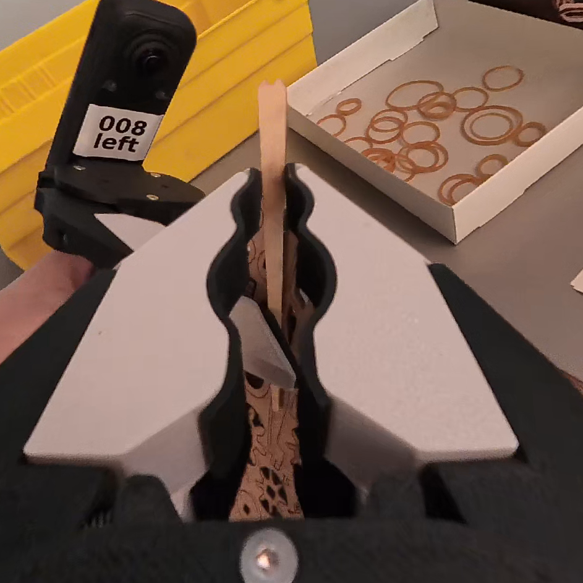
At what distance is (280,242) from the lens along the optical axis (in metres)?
0.15

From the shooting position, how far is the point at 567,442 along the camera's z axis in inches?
2.77

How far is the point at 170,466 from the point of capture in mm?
72

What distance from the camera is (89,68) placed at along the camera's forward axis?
205 millimetres

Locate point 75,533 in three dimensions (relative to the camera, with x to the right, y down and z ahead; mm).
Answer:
(-23, 25, 57)

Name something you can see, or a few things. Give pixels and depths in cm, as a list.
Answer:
- yellow bin (221, 75): 35.1 cm

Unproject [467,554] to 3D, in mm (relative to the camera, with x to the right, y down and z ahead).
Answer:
(18, 26, 56)

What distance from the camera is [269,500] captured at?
0.18m

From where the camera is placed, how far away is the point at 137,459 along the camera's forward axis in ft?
0.22

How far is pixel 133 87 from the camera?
0.716 ft

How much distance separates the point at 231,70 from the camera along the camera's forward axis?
0.35 m
